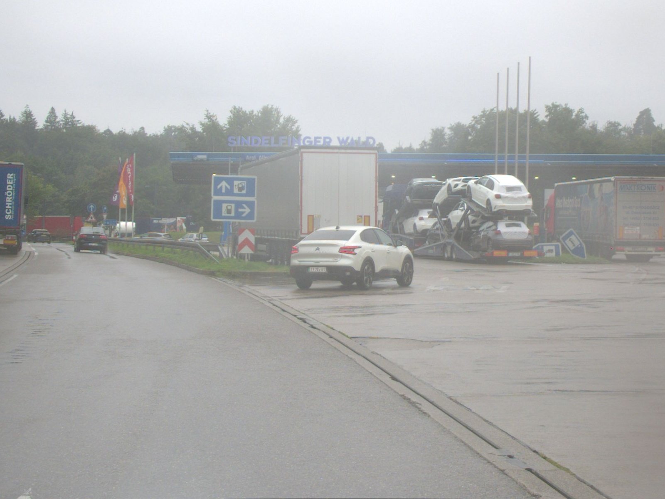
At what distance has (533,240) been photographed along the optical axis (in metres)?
57.9

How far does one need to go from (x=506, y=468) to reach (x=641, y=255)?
59099mm

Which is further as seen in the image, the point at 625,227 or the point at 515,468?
the point at 625,227

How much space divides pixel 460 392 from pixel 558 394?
3.07 ft

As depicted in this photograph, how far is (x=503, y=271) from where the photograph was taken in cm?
5806

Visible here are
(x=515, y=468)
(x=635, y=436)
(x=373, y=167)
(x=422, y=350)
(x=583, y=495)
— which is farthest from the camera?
(x=373, y=167)

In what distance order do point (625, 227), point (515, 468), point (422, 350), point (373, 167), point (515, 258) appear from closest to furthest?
point (515, 468), point (422, 350), point (373, 167), point (515, 258), point (625, 227)

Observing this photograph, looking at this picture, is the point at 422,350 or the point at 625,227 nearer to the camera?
the point at 422,350

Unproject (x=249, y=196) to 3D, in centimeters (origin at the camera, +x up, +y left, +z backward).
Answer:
(177, 279, -4778)

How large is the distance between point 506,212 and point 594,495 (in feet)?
165

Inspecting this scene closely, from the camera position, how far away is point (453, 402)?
41.4 ft

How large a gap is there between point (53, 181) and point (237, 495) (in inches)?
2192

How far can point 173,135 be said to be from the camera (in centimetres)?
4747

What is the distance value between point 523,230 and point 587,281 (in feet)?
22.5

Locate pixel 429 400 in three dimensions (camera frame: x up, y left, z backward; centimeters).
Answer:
(-132, -86, -1255)

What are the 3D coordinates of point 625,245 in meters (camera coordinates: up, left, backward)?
(0.18, -12.97, -63.05)

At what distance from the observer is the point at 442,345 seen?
18449 mm

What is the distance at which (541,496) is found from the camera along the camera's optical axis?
8.19 m

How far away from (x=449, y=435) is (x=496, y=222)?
5080 cm

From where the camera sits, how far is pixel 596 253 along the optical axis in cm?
6328

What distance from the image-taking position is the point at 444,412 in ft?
39.4

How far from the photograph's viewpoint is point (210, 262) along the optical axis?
4549 cm

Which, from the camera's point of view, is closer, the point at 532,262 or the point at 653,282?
the point at 532,262
